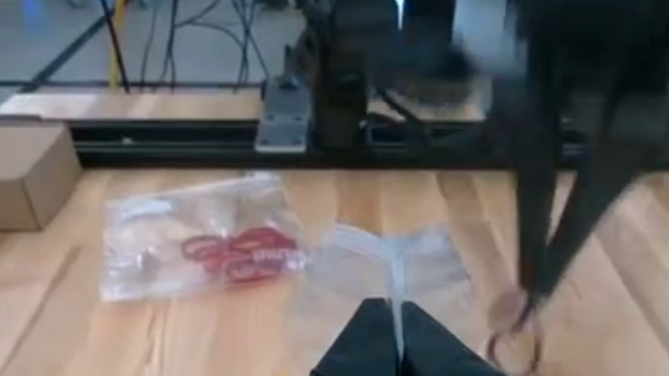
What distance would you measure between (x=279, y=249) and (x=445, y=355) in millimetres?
395

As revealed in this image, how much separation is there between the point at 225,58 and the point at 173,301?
9.127ft

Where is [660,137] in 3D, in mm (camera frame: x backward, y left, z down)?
(-213, -119, -18)

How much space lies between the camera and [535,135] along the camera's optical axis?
23.0cm

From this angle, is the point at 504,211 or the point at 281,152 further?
the point at 281,152

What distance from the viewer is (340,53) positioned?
51.2cm

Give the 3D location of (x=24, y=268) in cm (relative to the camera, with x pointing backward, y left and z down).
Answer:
(-45.3, 24.4, 6.4)

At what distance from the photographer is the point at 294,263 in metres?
0.45

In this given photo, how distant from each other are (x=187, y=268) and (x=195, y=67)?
105.02 inches

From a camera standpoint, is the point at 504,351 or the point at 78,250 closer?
the point at 504,351

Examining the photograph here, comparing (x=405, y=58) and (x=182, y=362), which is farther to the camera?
(x=182, y=362)

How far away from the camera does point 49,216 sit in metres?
0.51

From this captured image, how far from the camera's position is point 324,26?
0.51 metres

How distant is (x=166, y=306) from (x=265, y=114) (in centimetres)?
28.1

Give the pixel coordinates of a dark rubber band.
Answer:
(513,344)

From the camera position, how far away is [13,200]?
18.85 inches

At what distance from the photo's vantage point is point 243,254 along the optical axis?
46.1cm

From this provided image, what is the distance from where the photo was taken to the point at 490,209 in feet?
1.75
